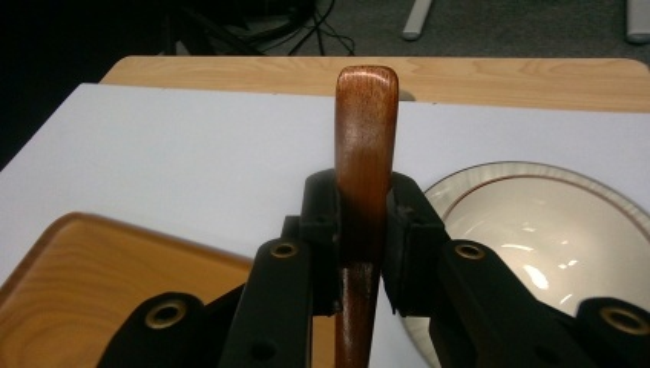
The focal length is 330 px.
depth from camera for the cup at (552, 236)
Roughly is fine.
9 inches
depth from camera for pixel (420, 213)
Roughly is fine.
3 inches
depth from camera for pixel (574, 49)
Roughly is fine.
48 inches
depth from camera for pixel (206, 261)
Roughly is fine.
13 inches
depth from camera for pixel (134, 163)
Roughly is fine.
17 inches
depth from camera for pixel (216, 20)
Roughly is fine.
60 inches
